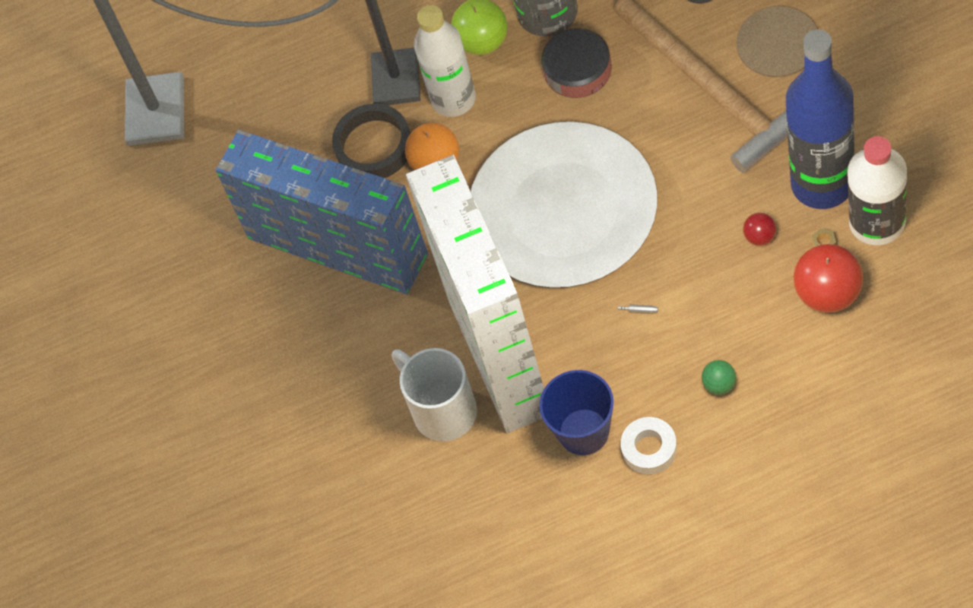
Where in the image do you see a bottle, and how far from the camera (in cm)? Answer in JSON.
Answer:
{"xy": [819, 128], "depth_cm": 265.4}

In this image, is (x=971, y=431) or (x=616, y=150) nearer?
(x=971, y=431)

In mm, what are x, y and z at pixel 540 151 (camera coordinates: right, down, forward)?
(65, -185, 2895)

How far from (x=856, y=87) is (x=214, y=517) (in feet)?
3.043

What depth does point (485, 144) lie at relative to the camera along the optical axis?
2.924 meters

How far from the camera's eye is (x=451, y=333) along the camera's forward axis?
9.218ft

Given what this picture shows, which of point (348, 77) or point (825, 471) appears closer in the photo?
point (825, 471)

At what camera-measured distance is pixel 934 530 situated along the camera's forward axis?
2.612m

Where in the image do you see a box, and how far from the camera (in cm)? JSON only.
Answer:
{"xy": [323, 211], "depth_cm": 273.1}

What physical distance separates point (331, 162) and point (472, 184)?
0.737ft

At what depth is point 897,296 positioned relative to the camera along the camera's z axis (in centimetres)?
274.9

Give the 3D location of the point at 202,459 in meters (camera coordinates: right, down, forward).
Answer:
(-0.332, 0.182, 2.780)

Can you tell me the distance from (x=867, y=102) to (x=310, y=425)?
2.540 ft

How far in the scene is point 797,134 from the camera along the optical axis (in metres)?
2.689

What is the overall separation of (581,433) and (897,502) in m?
0.364

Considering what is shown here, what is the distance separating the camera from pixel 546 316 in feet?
9.193

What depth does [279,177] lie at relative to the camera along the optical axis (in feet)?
9.010

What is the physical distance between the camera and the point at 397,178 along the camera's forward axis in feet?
9.578
